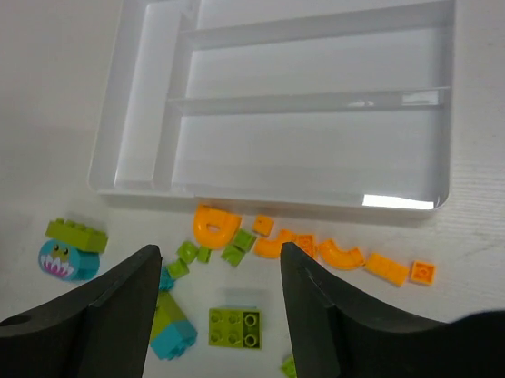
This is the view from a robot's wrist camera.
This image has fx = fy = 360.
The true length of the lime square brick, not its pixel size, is 0.045 m.
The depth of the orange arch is 0.366 m.
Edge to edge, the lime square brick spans 0.031 m.
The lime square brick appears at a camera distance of 0.300 m.
